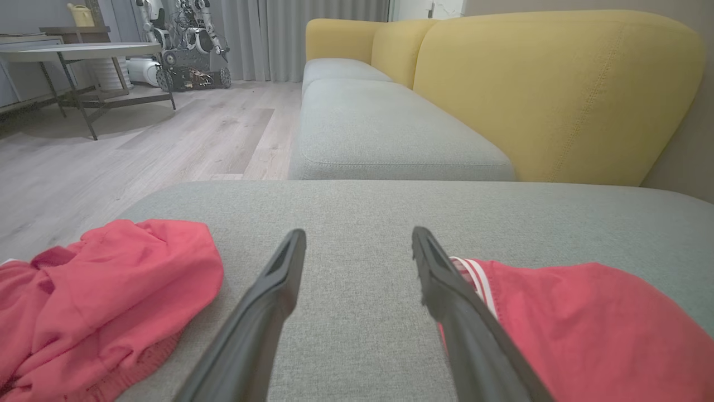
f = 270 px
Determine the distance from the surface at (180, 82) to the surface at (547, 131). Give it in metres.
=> Approximately 3.222 m
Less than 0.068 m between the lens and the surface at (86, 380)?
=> Nope
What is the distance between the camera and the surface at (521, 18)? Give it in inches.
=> Approximately 30.4 in
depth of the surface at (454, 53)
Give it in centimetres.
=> Approximately 108.5 cm
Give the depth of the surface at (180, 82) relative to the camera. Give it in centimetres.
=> Approximately 267.0 cm
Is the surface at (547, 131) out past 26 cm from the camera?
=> Yep
